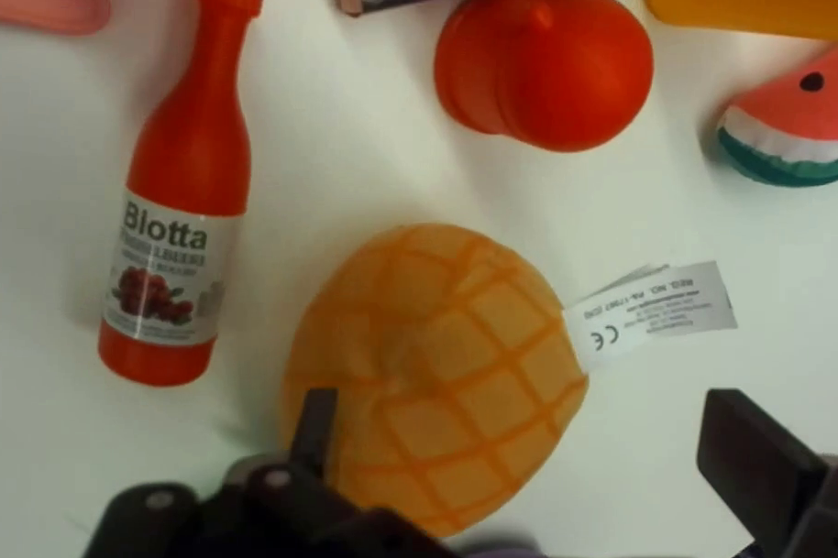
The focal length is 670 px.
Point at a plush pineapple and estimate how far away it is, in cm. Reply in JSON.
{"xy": [437, 366], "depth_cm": 17.6}
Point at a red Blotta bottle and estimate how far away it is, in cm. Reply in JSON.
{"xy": [173, 261], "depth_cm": 17.8}
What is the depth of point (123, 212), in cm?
18.0
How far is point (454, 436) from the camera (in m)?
0.18
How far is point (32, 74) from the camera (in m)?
0.18
